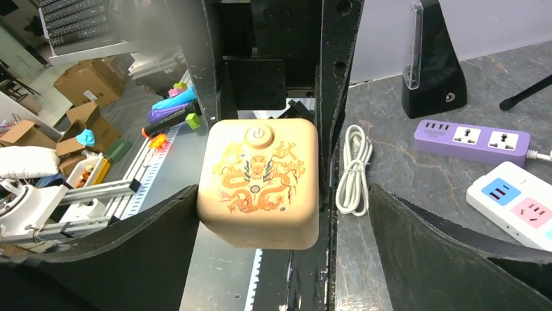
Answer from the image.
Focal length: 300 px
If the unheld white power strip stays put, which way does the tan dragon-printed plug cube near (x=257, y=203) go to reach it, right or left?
Right

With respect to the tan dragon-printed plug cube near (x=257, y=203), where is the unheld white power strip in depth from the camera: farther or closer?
Farther

